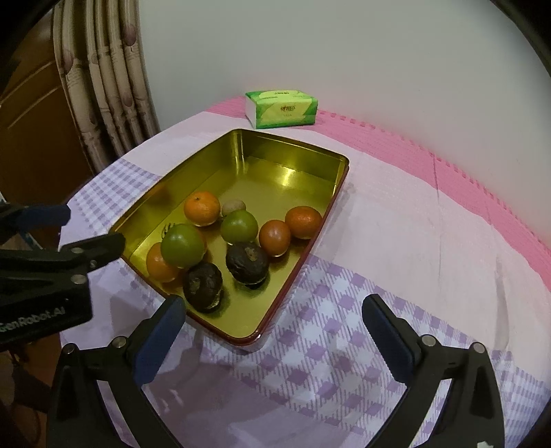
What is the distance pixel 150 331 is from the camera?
6.8 cm

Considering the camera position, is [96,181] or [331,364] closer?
[331,364]

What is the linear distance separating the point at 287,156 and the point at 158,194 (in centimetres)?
17.4

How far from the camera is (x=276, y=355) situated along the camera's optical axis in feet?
0.477

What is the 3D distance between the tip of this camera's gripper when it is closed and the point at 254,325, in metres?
0.054

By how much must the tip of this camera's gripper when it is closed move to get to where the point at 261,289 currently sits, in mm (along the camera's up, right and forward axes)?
(-12, -12, 53)

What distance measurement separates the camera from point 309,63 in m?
0.387

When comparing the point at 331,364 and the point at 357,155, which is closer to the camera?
the point at 331,364

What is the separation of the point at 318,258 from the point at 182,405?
18.3cm

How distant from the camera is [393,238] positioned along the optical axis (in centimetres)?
21.9

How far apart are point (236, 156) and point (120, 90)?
940 mm

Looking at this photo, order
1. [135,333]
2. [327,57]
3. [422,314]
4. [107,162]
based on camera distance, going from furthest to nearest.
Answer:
[107,162], [327,57], [422,314], [135,333]

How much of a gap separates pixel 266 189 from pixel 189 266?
144mm

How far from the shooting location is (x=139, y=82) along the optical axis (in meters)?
0.686

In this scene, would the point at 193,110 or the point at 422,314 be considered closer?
the point at 422,314

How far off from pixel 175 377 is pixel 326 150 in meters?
0.286

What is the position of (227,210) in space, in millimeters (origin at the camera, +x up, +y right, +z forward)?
(25, -49, 215)

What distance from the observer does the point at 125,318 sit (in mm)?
157

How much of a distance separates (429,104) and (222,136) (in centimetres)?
43.0

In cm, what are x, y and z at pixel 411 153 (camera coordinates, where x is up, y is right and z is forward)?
(16.9, 28.6, 35.4)

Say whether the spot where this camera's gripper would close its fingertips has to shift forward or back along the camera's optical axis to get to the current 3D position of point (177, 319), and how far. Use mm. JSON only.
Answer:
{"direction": "back", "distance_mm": 37}

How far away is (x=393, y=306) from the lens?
0.169m

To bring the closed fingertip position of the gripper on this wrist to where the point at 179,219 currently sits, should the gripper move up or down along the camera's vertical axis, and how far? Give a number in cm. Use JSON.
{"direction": "up", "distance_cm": 5.4}

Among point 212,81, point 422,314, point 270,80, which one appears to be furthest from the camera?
point 212,81

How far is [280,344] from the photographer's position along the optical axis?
152 millimetres

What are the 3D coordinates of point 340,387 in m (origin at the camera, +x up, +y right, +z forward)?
(-0.118, 0.051, 0.126)

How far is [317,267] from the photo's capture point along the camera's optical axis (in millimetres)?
197
